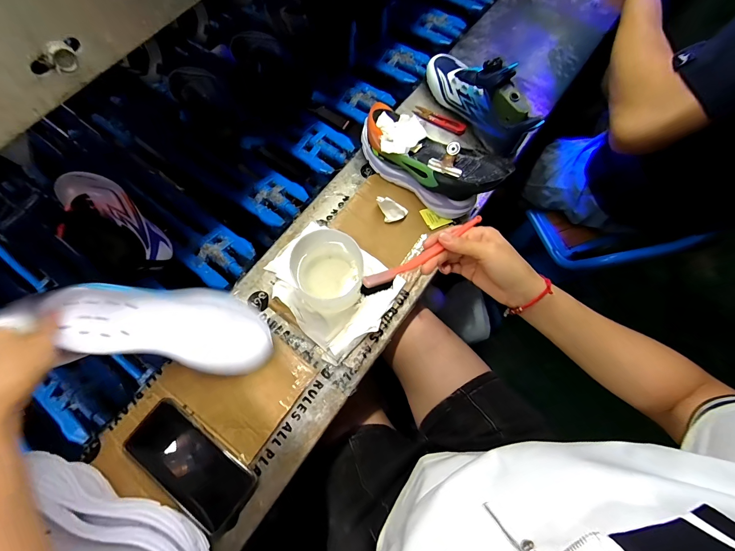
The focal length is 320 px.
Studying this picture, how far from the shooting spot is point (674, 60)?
0.385 metres

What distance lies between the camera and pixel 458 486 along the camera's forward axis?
10.92 inches

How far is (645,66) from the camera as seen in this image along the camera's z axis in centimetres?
41.7

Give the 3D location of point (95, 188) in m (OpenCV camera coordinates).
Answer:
(-0.458, -0.147, 0.545)

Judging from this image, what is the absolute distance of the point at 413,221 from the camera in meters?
0.532

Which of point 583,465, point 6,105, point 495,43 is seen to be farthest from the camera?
point 495,43

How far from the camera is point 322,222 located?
1.754ft

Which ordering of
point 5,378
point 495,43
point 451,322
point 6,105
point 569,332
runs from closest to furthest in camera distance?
1. point 6,105
2. point 5,378
3. point 569,332
4. point 495,43
5. point 451,322

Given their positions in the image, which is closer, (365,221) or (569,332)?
(569,332)

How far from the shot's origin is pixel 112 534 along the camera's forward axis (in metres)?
0.336

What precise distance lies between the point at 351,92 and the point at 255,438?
651 millimetres

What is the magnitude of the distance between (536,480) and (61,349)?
0.478m

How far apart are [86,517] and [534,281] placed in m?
0.533

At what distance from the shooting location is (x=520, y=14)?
0.694 metres

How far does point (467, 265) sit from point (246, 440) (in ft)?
1.207

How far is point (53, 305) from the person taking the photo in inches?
14.11

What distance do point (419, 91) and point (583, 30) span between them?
15.30 inches

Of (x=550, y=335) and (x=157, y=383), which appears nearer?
(x=550, y=335)

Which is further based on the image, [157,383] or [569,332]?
[157,383]

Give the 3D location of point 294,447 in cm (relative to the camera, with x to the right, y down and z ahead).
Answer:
(-9.7, 22.8, 43.0)

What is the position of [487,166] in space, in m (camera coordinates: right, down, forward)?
(0.181, -0.165, 0.488)

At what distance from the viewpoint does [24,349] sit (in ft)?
0.984

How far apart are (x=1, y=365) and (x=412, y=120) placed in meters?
0.558
